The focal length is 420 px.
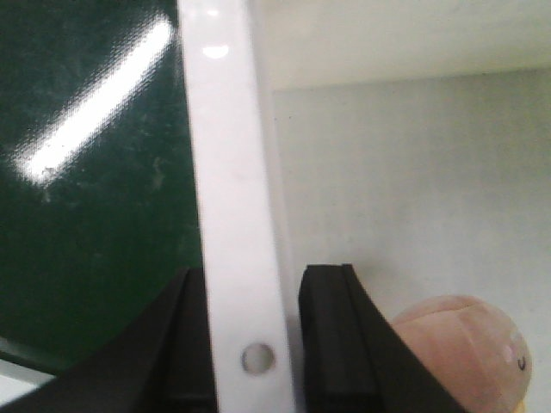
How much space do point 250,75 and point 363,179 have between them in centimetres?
23.7

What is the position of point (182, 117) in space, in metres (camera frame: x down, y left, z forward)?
(-0.053, 0.061, 0.322)

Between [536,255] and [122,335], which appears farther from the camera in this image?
[536,255]

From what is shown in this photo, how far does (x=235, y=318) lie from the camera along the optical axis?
3.17 inches

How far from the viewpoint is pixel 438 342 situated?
189 millimetres

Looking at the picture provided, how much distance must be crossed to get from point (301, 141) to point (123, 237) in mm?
146

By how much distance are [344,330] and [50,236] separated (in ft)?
0.890

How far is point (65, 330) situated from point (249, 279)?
25.5 centimetres

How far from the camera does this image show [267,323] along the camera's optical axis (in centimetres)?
8.0

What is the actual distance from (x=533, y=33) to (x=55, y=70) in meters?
0.326

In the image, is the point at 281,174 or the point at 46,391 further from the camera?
the point at 281,174

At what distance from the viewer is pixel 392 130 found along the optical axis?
322 mm

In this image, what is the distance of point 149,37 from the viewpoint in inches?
12.96

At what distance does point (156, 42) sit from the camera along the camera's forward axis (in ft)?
1.080

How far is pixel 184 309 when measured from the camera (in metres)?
0.095

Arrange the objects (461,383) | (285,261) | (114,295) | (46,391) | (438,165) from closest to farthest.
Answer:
(46,391) < (285,261) < (461,383) < (114,295) < (438,165)

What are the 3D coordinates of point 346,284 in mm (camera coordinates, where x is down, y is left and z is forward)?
(23, -20, 101)

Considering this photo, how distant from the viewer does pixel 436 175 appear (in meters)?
0.322

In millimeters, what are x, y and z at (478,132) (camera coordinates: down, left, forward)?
(-42, -164, 329)

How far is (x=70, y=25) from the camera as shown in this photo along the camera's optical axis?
0.323 metres

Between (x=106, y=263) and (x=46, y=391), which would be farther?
(x=106, y=263)

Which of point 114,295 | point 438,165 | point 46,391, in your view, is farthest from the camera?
point 438,165

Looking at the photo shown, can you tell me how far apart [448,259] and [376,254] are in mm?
53
